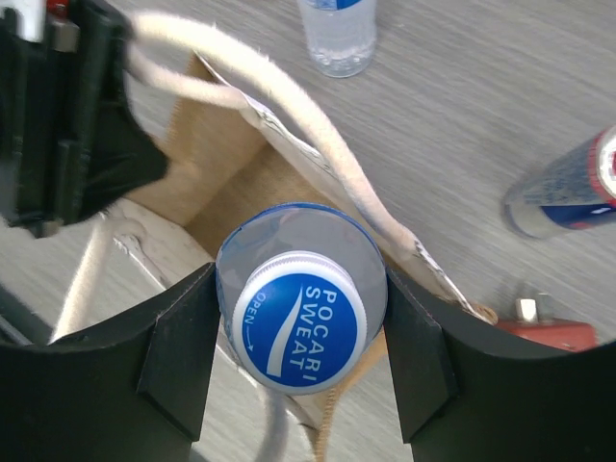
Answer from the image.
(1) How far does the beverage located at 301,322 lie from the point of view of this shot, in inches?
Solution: 4.0 in.
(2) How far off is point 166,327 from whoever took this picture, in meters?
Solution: 0.088 m.
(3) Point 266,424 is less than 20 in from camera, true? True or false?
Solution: True.
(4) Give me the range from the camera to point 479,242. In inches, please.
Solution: 12.8 in.
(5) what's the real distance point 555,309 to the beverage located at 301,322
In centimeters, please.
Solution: 29.5 cm.
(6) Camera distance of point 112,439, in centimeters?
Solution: 7.0 cm.
